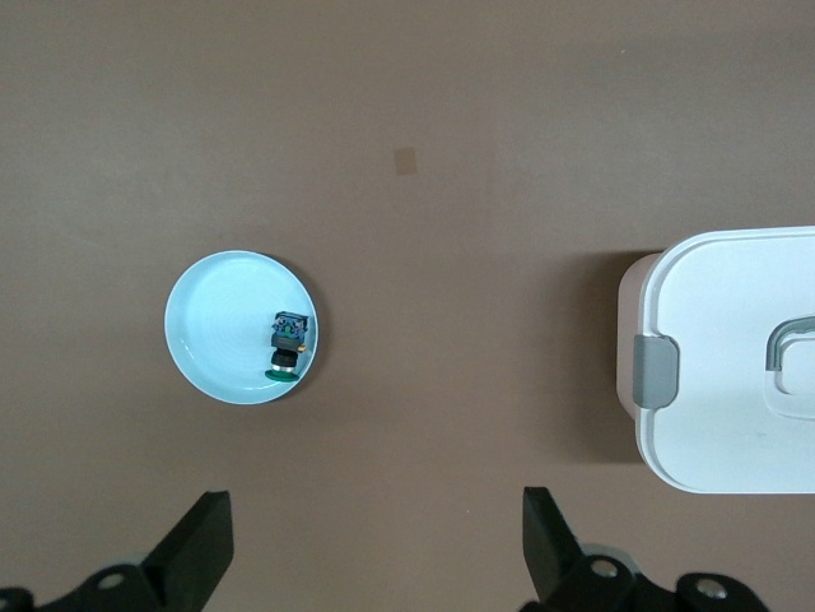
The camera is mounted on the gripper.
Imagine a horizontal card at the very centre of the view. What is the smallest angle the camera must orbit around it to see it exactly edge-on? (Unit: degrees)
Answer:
82°.
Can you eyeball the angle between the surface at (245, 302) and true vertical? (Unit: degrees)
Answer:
89°.
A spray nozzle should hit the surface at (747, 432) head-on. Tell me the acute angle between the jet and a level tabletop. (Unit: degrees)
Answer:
89°.
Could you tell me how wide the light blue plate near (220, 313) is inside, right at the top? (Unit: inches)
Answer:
7 in.
